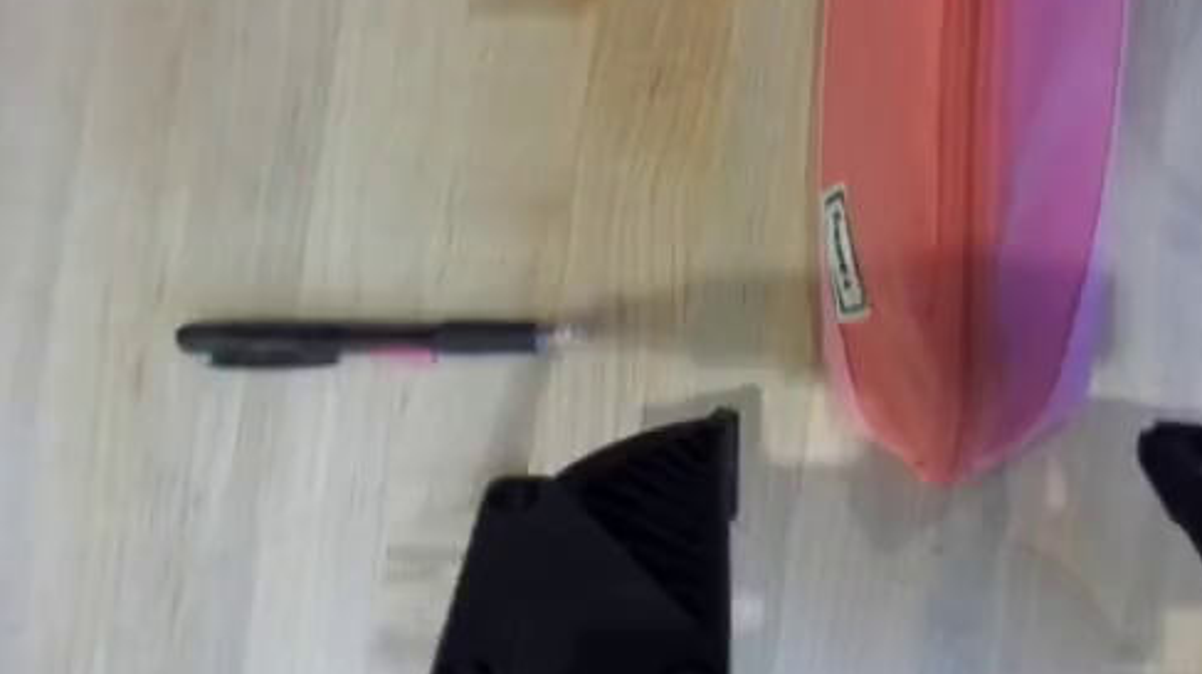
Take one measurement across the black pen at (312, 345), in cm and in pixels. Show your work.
Actual span ≈ 13.3 cm
Endpoints: (178, 345), (563, 345)
Span in pixels = 563 - 178 = 385 px
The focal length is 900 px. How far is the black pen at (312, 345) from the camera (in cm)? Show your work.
Depth = focal length * actual span / span in pixels = 900 * 13.3 / 385 = 31.1 cm
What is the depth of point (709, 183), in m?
0.301
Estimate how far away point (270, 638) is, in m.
0.312
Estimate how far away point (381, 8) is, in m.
0.313
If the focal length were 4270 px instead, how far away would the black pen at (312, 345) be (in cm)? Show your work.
Depth = focal length * actual span / span in pixels = 4270 * 13.3 / 385 = 147.5 cm
